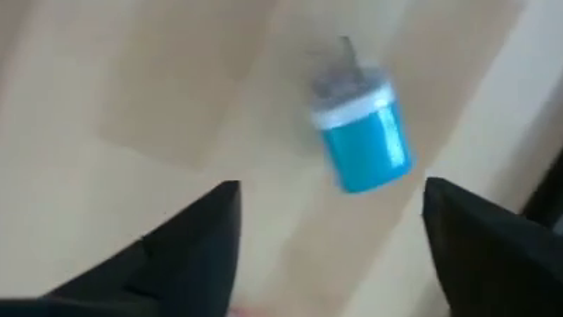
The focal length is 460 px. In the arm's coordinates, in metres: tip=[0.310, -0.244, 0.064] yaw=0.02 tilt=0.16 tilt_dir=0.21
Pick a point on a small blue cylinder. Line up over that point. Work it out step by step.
Small blue cylinder: pixel (361, 140)
Where the gripper would land: (293, 107)
Error right in the picture ≈ 0.020 m
Error up in the picture ≈ -0.004 m
Picture right, in the arm's axes = (cos(yaw), sin(yaw)) = (cos(0.02), sin(0.02)) = (1.000, 0.020)
Picture up, in the arm's axes = (-sin(yaw), cos(yaw)) = (-0.020, 1.000)
Move = error right × picture right + error up × picture up = 0.020 × (1.000, 0.020) + (-0.004) × (-0.020, 1.000) = (0.020, -0.004) m
Goal = tip + move = (0.310, -0.244) + (0.020, -0.004) = (0.330, -0.248) m
Distance to move = √(0.020² + (-0.004)²) = 0.02040 m
Lined up to begin with (within 0.02 m)? 0.02040 ≥ 0.02, so no
